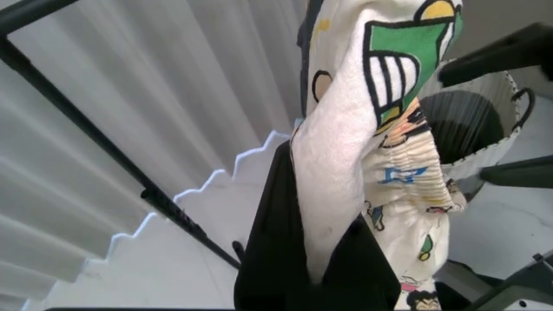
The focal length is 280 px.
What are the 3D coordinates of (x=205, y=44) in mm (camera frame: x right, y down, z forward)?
(-283, -440, 1114)

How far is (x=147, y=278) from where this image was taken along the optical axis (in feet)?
4.286

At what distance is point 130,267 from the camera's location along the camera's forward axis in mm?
1361

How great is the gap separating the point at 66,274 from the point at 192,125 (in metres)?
0.970

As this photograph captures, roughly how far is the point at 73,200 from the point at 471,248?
5.380 ft

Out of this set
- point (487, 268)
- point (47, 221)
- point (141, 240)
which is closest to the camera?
point (487, 268)

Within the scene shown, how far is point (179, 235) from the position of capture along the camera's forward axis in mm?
1406

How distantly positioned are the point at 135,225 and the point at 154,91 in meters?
0.750

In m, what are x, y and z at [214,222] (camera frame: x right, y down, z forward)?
(-0.311, 0.340, 1.411)

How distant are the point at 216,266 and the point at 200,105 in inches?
28.82

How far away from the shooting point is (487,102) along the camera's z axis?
41.81 inches

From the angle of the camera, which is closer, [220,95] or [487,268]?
[487,268]

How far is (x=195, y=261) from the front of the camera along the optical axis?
4.266 ft

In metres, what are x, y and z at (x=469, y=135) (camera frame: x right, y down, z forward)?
(0.815, -0.086, 1.183)

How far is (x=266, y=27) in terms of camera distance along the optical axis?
1200 mm

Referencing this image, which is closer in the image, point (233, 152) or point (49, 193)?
point (49, 193)

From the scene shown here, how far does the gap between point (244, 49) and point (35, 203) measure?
107.0cm

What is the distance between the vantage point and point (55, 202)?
1.174 meters

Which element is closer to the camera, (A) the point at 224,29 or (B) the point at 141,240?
(A) the point at 224,29

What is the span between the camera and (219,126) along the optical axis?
4.603 feet

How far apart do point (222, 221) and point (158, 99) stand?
2.137 feet

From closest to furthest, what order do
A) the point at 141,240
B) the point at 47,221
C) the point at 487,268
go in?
1. the point at 487,268
2. the point at 47,221
3. the point at 141,240

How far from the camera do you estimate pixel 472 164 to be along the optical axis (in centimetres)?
80.4
